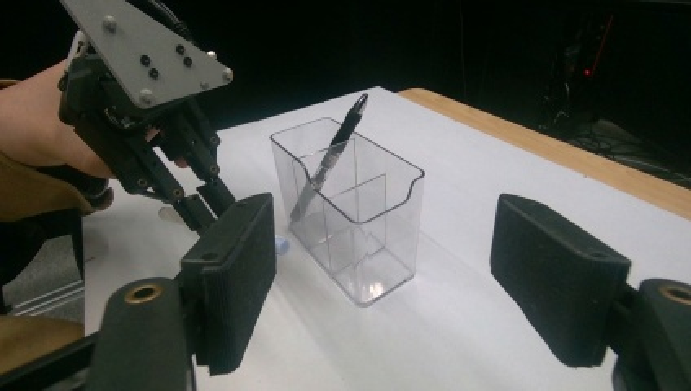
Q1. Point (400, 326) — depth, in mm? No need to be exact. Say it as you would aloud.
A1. Two hundred sixty-two millimetres

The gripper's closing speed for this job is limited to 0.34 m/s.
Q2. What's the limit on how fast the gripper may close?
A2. 0.34 m/s

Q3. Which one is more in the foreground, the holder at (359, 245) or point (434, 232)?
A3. The holder at (359, 245)

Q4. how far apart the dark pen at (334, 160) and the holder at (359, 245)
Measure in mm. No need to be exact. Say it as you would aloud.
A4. Ninety millimetres

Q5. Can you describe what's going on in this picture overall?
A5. A clear plastic holder with compartments stands on a white tabletop with a dark pen leaning inside it. Black gripper fingers frame the view in the foreground, and another gripper with a grey metal plate is at the upper left, next to a person's arm. The background is mostly dark.

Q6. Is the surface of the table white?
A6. Yes, it's white.

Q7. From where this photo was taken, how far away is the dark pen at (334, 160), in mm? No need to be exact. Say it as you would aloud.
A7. Two hundred ninety-eight millimetres

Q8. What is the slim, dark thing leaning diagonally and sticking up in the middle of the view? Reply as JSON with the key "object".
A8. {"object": "pen"}

